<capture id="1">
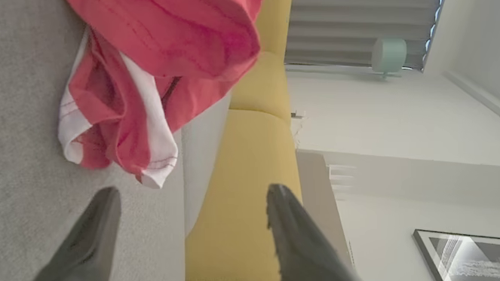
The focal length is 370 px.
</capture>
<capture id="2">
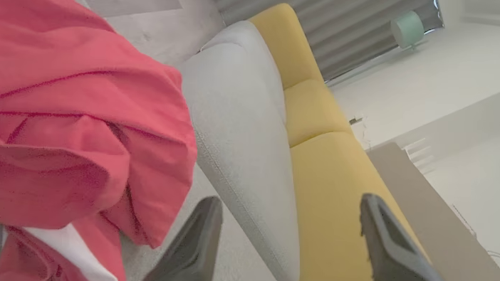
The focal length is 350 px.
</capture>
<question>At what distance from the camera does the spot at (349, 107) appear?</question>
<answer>289 cm</answer>
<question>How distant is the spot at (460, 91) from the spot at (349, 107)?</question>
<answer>89 cm</answer>
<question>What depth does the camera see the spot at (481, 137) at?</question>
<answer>201 cm</answer>
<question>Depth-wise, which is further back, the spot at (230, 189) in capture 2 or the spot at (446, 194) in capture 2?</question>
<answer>the spot at (446, 194) in capture 2</answer>
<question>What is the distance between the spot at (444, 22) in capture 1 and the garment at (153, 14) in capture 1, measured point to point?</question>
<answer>425 cm</answer>
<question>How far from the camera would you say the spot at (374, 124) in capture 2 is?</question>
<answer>238 cm</answer>
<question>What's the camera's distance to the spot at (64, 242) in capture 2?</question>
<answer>19 cm</answer>
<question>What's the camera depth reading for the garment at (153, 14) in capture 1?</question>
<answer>18 cm</answer>
